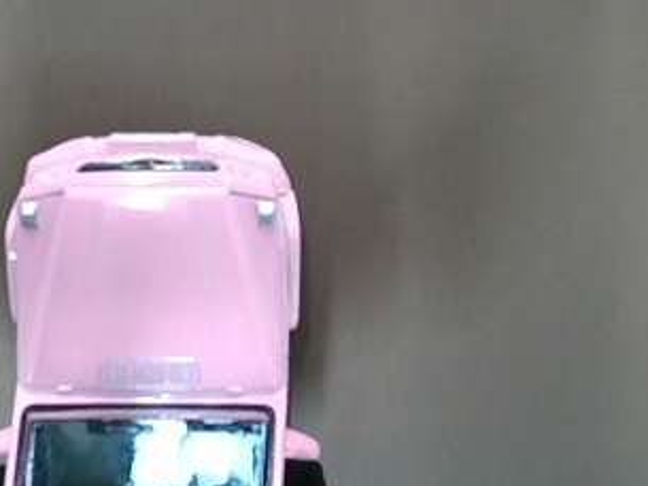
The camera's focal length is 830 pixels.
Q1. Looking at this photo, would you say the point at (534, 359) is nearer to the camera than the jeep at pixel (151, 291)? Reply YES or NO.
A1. NO

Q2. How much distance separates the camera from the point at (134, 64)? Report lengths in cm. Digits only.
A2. 14.7

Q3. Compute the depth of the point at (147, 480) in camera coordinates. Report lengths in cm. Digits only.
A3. 14.3

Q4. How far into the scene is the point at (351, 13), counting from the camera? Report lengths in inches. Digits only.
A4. 5.9

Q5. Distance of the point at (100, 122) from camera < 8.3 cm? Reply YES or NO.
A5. NO

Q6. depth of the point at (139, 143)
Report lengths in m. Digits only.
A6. 0.147

